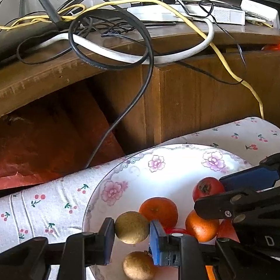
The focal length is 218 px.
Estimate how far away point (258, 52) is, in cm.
25.7
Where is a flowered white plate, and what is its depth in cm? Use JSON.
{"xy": [131, 175], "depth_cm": 22.5}
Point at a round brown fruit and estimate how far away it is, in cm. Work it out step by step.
Position in the image: (131, 227)
Opposite edges: (131, 211), (131, 244)
Span in the image = 244 - 211 = 33 px
Real span: about 2.5 cm
Depth = focal length * real span / span in the image = 218 * 2.5 / 33 = 16.5 cm
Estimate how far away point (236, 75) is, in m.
0.227
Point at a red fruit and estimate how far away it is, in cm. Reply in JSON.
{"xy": [207, 188], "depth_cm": 16.3}
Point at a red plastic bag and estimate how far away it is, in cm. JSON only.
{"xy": [14, 151], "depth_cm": 23.5}
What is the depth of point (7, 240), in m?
0.200
